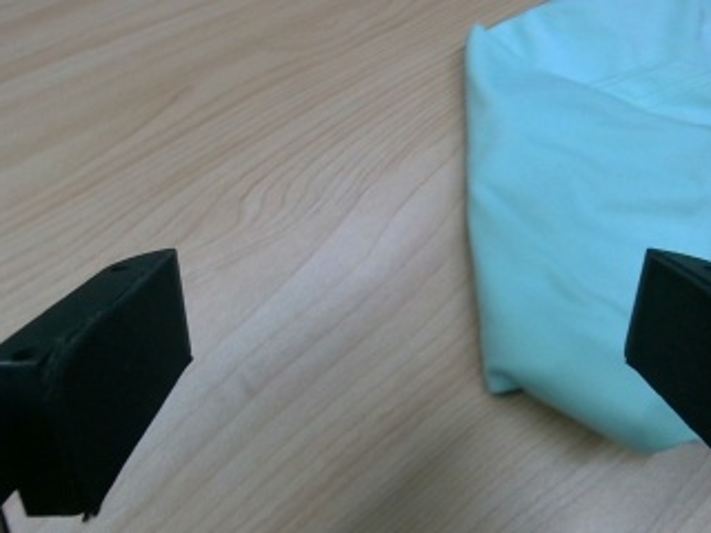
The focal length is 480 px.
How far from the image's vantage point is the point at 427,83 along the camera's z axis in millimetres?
223

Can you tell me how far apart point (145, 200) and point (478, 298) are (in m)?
0.133

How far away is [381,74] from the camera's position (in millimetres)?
227

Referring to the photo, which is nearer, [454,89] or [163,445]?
[163,445]

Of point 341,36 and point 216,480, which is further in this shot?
point 341,36

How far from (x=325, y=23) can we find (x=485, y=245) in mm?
153

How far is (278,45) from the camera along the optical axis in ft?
0.782

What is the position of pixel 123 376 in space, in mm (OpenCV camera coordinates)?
(-33, 16, 70)

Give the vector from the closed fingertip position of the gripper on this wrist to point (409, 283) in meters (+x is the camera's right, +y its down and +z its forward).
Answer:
(0.006, 0.004, 0.060)

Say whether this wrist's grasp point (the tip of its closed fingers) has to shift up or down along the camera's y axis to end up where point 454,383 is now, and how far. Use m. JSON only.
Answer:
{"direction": "down", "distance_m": 0.035}

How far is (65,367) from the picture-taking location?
59 millimetres

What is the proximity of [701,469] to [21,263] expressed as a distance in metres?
0.236

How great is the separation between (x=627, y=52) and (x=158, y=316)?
253 millimetres

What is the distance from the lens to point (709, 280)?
71 millimetres

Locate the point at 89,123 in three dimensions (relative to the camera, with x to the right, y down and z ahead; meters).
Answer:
(-0.116, -0.063, 0.213)

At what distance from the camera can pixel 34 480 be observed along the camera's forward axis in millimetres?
60

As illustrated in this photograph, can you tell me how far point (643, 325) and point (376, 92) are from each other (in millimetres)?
169

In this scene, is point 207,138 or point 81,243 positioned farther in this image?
point 207,138

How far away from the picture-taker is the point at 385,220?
185 mm

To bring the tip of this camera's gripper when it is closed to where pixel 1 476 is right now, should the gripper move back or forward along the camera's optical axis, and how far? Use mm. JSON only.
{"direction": "back", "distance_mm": 54}

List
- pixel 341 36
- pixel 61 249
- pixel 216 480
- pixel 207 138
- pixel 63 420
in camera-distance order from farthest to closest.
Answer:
pixel 341 36 > pixel 207 138 > pixel 61 249 > pixel 216 480 > pixel 63 420

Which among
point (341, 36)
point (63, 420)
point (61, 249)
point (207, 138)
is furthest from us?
point (341, 36)

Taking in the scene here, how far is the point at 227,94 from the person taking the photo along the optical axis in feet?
0.726

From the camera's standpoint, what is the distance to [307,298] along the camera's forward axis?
169 millimetres

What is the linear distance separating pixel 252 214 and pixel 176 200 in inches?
1.23

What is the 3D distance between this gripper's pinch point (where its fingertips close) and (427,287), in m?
0.061

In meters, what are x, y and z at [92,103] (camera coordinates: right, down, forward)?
(-0.119, -0.074, 0.220)
